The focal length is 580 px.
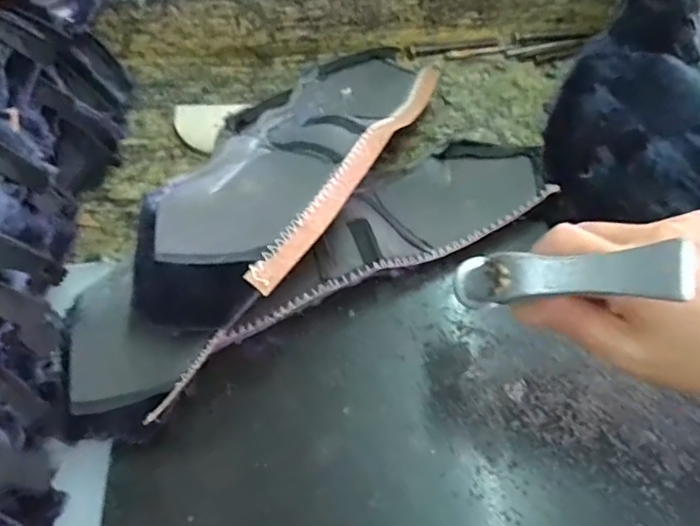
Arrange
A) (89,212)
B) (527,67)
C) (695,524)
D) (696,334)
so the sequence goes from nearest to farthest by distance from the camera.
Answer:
(696,334) < (695,524) < (89,212) < (527,67)

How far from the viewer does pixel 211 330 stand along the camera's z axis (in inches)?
13.23

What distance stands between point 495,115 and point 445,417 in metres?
0.28

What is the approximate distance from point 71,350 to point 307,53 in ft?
1.13

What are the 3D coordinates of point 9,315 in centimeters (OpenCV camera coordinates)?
(-17.6, 2.7, 30.0)

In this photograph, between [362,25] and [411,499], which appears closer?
[411,499]

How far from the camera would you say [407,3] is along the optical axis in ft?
1.65

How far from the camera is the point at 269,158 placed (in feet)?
1.29

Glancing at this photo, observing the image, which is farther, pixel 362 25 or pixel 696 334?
pixel 362 25

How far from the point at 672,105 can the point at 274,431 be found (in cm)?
34.3

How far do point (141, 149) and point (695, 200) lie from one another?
1.406 ft

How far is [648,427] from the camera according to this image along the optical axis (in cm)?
35.4

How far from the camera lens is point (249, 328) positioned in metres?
0.37

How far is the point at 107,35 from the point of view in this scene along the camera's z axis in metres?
0.52

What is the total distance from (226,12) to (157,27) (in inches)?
2.52

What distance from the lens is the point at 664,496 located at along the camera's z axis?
335mm

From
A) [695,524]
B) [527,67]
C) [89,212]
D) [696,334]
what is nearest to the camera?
[696,334]

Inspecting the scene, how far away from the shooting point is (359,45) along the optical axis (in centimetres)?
54.0

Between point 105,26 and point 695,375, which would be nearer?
point 695,375

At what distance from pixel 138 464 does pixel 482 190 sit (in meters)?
0.30

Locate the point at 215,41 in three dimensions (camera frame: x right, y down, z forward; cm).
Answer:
(-12.3, -20.4, 53.3)

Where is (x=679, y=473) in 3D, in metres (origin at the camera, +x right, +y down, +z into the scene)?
(0.194, 0.124, 0.342)

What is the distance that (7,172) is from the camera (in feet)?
1.11
